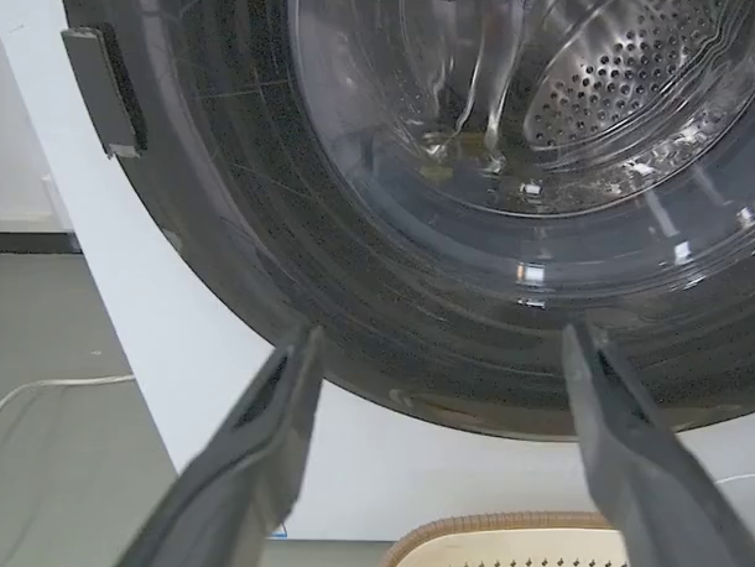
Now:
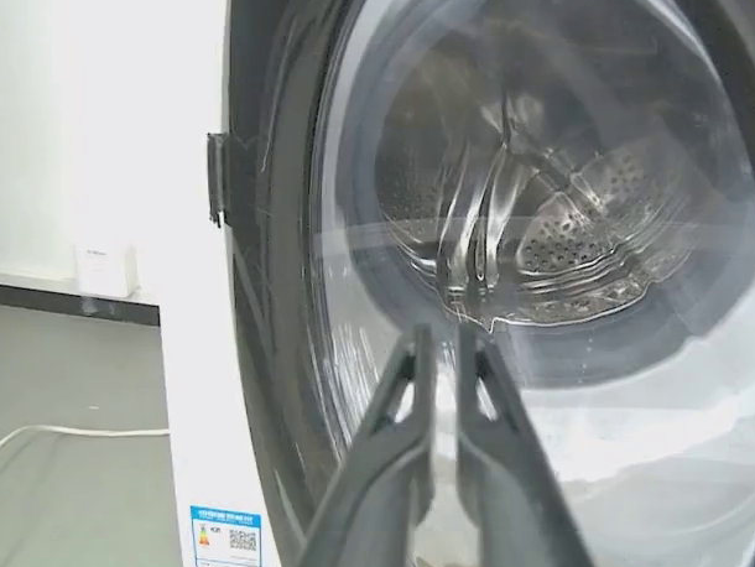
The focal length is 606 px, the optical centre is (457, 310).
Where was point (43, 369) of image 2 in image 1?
[39, 318]
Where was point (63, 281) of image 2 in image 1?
[44, 219]
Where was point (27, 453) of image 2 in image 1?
[32, 412]
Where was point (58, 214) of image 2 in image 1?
[18, 149]
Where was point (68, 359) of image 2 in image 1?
[63, 304]
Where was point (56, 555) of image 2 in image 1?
[72, 518]
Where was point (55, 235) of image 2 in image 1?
[20, 173]
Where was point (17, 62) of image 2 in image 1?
out of view
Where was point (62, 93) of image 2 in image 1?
out of view
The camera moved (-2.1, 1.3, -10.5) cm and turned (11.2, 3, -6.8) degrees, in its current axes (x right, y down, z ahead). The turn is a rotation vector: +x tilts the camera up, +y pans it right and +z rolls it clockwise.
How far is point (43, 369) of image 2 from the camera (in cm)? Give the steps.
Same point in image 1: (39, 318)
Lens distortion: small
With the camera's turn undone = (39, 318) rotated by (-11.2, -3, 6.8) degrees = (-21, 386)
Disparity in x = -21 − 43 = -64 px
Pixels from centre = -21 − 457 = -478 px
Depth = (focal length × move right − pixels from centre × move ahead) ÷ disparity = (606 × (-2.1) − (-478) × (-10.5)) ÷ (-64) = (-1272.6 − 5019) ÷ (-64) = -6291.6 ÷ (-64) = 98.3 cm
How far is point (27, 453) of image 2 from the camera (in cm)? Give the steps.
Same point in image 1: (32, 412)
Lens distortion: small
With the camera's turn undone = (32, 412) rotated by (-11.2, -3, 6.8) degrees = (-56, 487)
Disparity in x = -56 − 27 = -83 px
Pixels from centre = -56 − 457 = -513 px
Depth = (focal length × move right − pixels from centre × move ahead) ÷ disparity = (606 × (-2.1) − (-513) × (-10.5)) ÷ (-83) = (-1272.6 − 5386.5) ÷ (-83) = -6659.1 ÷ (-83) = 80.2 cm
